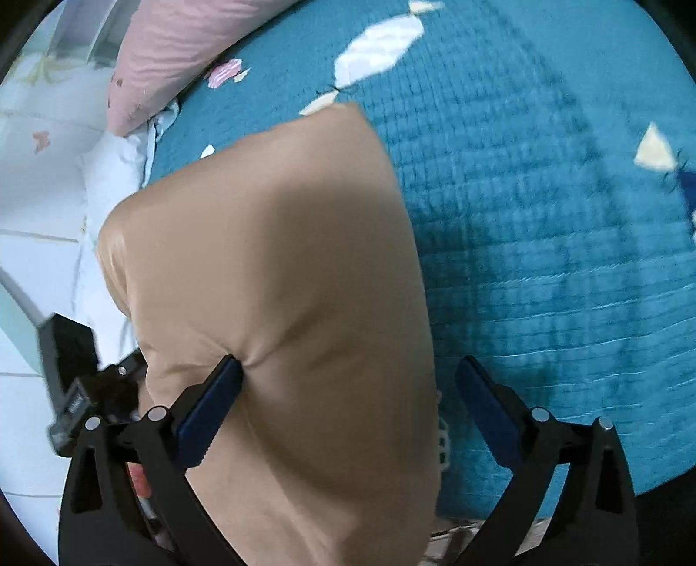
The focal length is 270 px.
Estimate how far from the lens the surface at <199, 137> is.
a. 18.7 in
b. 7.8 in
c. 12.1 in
c.
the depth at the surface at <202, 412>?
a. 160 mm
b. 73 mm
b.
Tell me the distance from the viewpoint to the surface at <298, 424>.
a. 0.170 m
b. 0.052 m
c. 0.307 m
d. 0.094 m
d.
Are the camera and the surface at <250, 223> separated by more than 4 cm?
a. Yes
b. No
a.
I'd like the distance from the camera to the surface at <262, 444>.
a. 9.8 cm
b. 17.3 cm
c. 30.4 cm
a.
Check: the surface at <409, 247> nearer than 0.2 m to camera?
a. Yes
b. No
a.
